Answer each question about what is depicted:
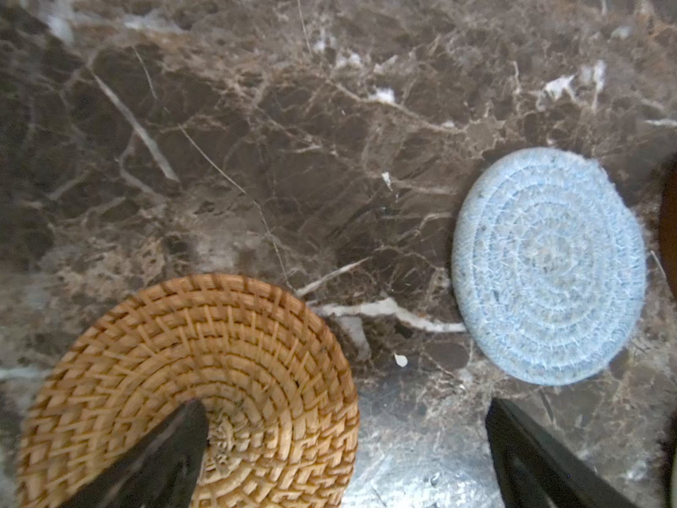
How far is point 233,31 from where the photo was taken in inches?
4.38

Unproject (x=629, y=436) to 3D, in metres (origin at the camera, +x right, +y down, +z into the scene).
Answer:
(0.150, 0.088, 0.141)

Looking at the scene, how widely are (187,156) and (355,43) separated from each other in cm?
8.1

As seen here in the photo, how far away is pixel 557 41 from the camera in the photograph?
0.469 ft

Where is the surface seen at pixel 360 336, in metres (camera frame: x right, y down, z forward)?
(0.009, 0.032, 0.116)

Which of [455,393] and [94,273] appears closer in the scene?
[94,273]

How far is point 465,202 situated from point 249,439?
0.122 metres

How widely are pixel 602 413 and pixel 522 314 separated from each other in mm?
73

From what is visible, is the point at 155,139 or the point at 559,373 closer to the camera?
the point at 155,139

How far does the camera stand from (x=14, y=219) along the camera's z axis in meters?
0.096

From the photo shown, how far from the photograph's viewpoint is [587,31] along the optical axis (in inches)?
5.79

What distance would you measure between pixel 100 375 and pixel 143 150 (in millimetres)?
72

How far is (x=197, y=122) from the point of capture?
108 millimetres

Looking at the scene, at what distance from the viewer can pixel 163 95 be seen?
0.106m

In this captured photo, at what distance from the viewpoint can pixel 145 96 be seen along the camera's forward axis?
0.105 meters

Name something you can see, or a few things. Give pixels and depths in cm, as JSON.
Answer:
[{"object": "rattan coaster", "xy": [191, 374], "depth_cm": 9.9}]

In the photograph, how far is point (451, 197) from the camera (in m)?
0.128
